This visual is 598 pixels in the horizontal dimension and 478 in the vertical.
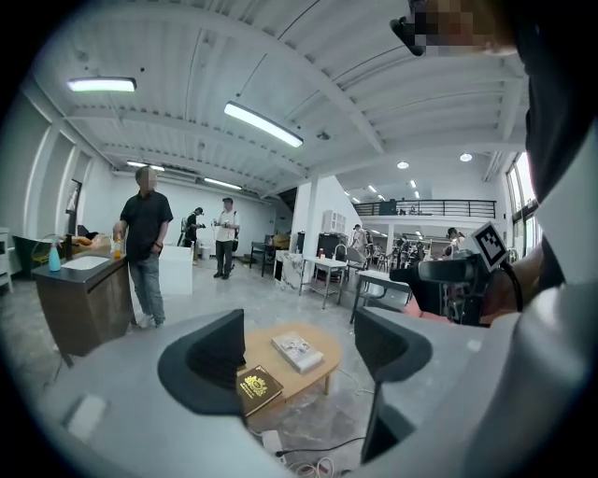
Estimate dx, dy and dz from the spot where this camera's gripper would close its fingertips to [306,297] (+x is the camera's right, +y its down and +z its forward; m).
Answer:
(0.093, 1.042, 2.548)

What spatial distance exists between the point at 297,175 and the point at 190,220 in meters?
3.08

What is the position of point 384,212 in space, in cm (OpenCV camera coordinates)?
(468.5, -168.3, 720.8)

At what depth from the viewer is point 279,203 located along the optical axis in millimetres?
5934

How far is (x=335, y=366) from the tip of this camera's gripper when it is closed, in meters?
0.82

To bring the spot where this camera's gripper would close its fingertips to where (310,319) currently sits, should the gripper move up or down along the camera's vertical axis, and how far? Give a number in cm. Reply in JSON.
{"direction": "down", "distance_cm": 105.4}

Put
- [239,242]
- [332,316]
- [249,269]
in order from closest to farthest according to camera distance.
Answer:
[332,316] < [249,269] < [239,242]

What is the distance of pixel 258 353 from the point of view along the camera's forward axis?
64.1cm

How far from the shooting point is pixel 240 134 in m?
2.12

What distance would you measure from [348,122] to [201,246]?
543.2 centimetres

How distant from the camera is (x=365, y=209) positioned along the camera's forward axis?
7.98 m

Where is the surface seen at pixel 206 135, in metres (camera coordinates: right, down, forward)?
(-1.690, -1.880, 1.837)

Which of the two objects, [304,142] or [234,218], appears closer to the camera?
[304,142]

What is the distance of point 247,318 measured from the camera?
5.342 ft

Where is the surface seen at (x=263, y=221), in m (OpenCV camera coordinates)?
(-1.631, -0.874, 5.894)

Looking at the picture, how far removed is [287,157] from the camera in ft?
9.35

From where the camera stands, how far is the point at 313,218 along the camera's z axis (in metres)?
3.00

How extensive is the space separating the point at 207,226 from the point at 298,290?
4100 millimetres

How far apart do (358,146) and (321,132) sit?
0.94m

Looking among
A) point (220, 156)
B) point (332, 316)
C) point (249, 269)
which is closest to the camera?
point (332, 316)

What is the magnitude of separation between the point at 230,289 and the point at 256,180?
3.48 metres

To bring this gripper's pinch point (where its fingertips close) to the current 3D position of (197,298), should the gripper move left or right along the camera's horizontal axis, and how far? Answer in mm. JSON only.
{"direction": "left", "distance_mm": 1628}

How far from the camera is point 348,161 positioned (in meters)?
2.40

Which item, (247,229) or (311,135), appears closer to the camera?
(311,135)

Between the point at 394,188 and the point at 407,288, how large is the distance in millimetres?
7586

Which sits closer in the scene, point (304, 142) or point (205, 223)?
point (304, 142)

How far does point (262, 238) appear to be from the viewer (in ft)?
19.74
